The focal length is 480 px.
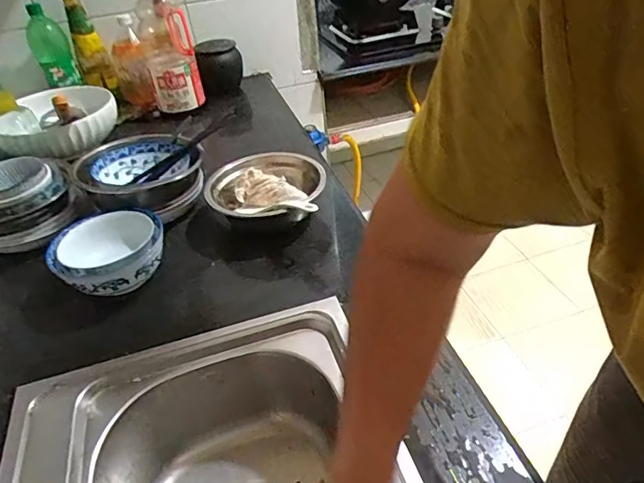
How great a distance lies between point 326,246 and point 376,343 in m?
0.353

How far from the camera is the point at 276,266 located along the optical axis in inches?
28.48

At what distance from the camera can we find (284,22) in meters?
1.334

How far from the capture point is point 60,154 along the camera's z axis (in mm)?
1048

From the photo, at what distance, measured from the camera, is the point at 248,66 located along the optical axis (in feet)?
4.479

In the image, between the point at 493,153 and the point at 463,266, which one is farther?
the point at 463,266

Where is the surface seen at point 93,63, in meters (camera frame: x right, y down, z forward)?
(-0.553, -0.431, 1.210)

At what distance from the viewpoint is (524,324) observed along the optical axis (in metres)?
1.532

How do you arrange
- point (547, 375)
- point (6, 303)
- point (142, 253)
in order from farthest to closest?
1. point (547, 375)
2. point (6, 303)
3. point (142, 253)

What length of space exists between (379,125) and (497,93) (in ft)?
4.512

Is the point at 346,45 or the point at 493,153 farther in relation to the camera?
the point at 346,45

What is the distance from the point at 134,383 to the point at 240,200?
1.112ft

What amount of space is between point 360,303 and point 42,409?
1.312 feet

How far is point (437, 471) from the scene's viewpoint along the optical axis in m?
0.438

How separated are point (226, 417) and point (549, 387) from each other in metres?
1.287

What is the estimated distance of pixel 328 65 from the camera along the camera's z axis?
6.079 ft

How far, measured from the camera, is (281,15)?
1.311 metres

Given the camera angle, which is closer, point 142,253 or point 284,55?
point 142,253

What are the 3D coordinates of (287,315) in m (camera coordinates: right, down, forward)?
(-0.044, 0.096, 0.621)

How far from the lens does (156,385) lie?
57.7 cm

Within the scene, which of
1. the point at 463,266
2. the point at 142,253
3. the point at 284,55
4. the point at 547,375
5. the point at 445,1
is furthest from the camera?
the point at 445,1

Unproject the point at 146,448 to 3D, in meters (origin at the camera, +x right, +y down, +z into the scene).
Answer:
(-0.218, 0.258, 0.598)

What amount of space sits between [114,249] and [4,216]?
0.633 ft
